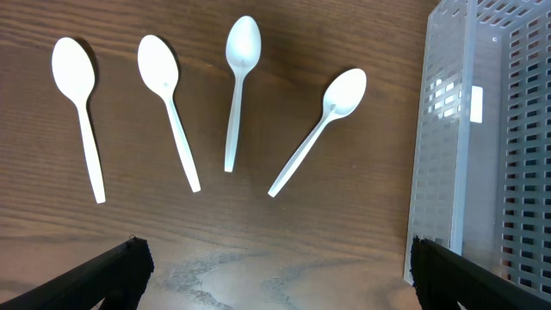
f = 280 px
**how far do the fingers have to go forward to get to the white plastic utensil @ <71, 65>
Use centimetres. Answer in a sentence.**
For the fingertips to be even with the white plastic utensil @ <71, 65>, the arm must advance 22cm.

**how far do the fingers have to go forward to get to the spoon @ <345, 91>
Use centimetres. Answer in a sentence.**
For the fingertips to be even with the spoon @ <345, 91>, the arm must advance 24cm.

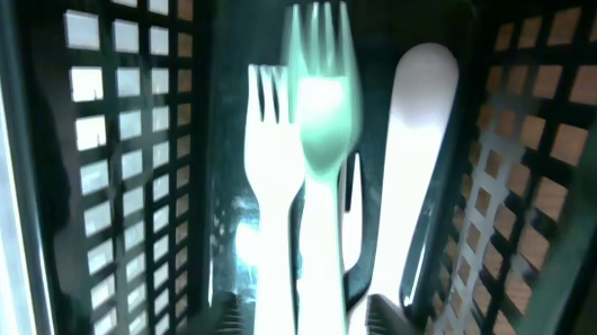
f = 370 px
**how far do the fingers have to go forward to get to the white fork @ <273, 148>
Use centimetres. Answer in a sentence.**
For the fingertips to be even with the white fork @ <273, 148>, the arm must advance 7cm.

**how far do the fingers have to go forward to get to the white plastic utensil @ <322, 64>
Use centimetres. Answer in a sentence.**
For the fingertips to be even with the white plastic utensil @ <322, 64>, the arm must advance 8cm.

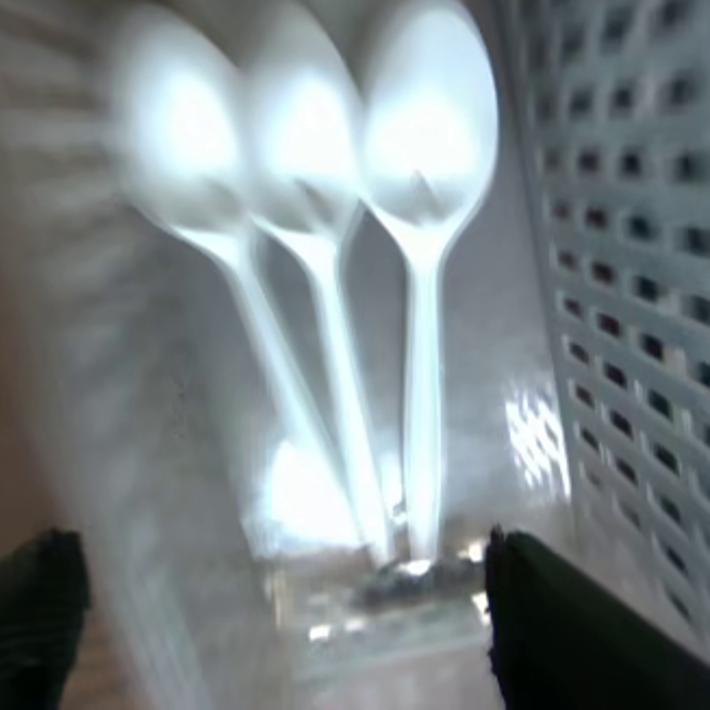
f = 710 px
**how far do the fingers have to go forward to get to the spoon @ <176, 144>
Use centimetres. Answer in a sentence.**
For the fingertips to be even with the spoon @ <176, 144>, the arm must advance 10cm.

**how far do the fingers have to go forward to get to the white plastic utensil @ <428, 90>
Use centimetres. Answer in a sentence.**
For the fingertips to be even with the white plastic utensil @ <428, 90>, the arm must advance 11cm.

